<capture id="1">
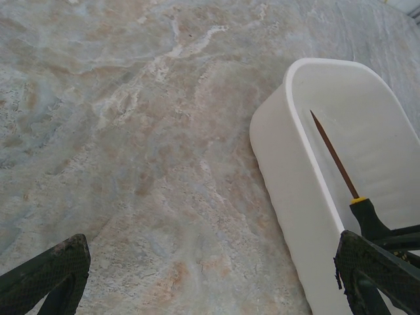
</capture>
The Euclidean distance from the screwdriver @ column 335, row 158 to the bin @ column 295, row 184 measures 11cm.
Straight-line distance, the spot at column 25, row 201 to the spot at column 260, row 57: 25cm.
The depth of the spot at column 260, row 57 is 28cm.
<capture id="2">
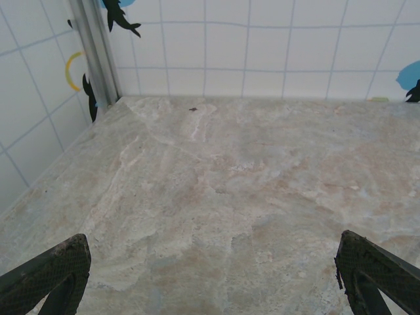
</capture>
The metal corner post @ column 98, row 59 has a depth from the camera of 47cm.
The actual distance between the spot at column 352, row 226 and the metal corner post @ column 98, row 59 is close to 47cm.
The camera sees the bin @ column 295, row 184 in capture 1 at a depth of 18cm.
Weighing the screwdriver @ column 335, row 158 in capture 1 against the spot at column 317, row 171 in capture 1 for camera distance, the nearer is the spot at column 317, row 171 in capture 1.
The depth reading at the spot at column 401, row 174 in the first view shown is 26cm.
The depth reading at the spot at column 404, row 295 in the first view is 6cm.
